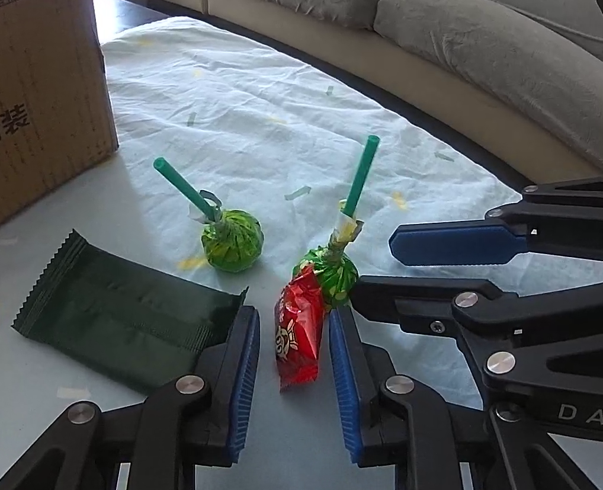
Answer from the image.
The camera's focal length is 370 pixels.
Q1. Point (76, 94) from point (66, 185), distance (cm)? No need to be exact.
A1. 5 centimeters

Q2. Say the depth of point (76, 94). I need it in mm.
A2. I'd say 144 millimeters.

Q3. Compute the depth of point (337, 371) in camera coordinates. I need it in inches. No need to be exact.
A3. Maybe 4 inches.

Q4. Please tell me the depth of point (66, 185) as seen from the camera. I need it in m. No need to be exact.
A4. Around 0.17 meters.

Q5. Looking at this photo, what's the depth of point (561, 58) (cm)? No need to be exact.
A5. Around 50 centimeters.

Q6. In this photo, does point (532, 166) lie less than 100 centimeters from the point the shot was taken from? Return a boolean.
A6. True

